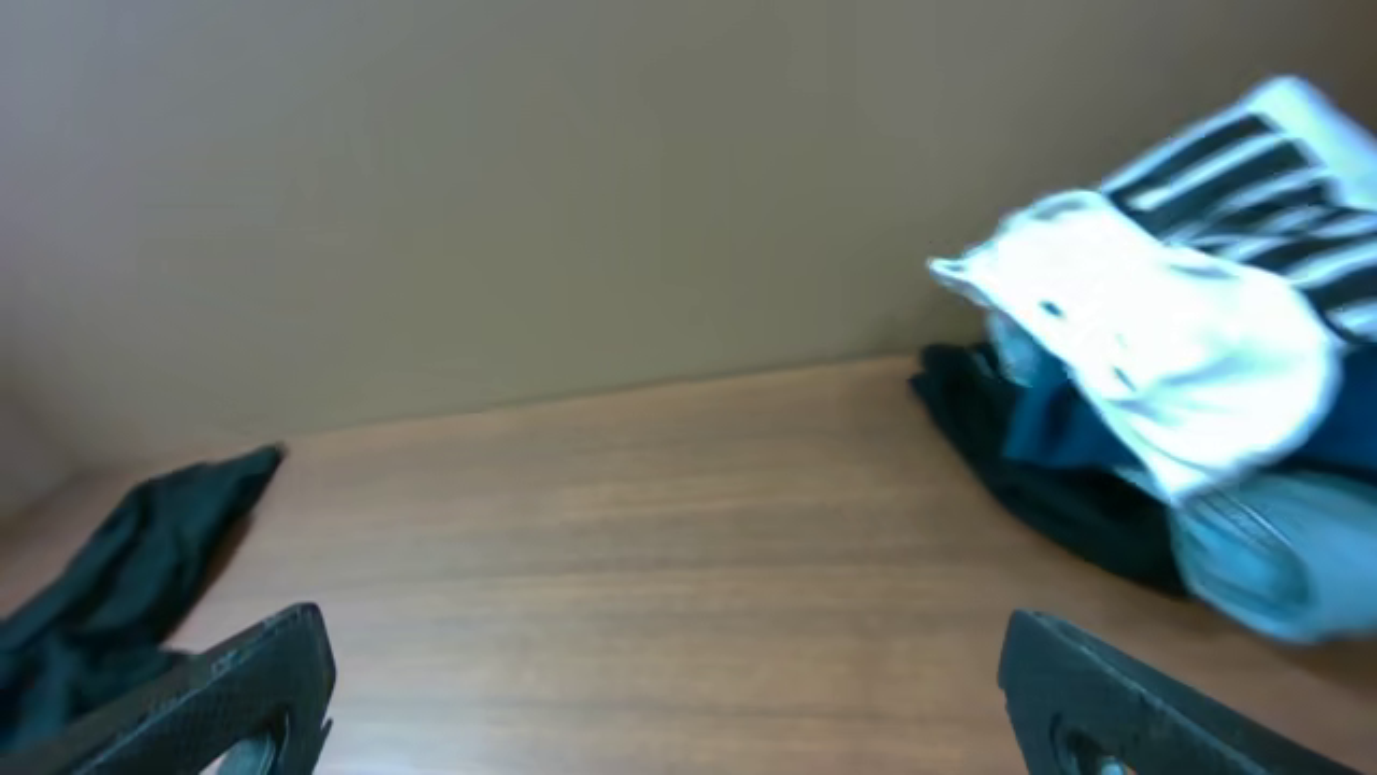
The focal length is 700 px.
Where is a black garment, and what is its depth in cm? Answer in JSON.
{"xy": [1083, 506], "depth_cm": 35.7}
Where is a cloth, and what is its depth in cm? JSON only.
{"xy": [1208, 379], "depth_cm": 29.2}
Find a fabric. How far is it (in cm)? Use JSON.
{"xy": [1255, 190], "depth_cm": 36.2}
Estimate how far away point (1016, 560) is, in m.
0.385
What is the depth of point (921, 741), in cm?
31.7
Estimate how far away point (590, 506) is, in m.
0.532
